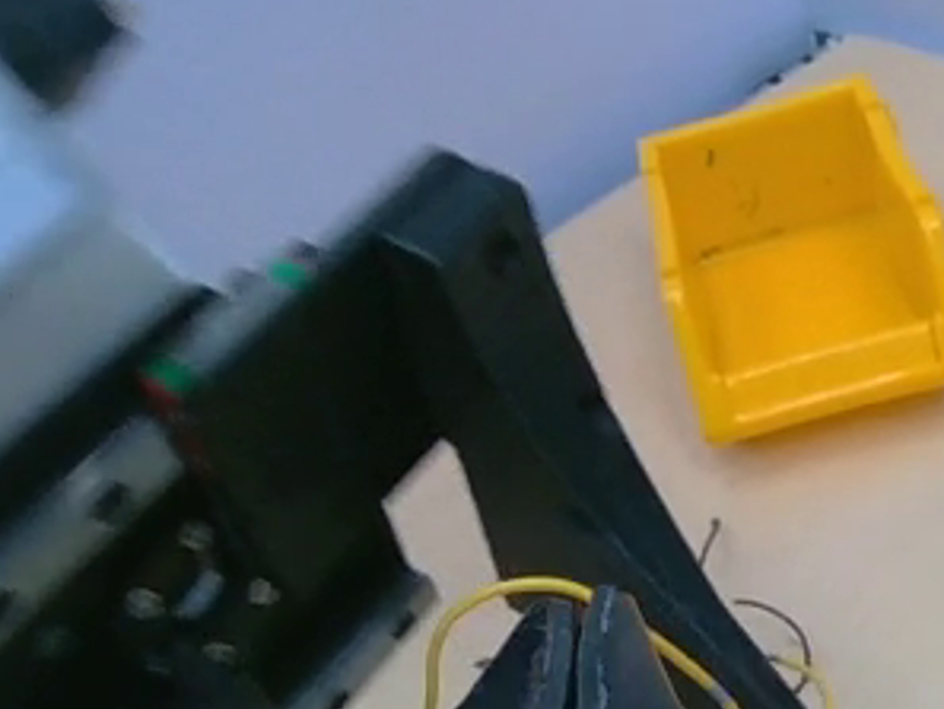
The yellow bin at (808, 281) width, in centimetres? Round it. Probably around 12 centimetres.
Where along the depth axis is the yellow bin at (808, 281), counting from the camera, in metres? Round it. Maybe 0.63 metres.
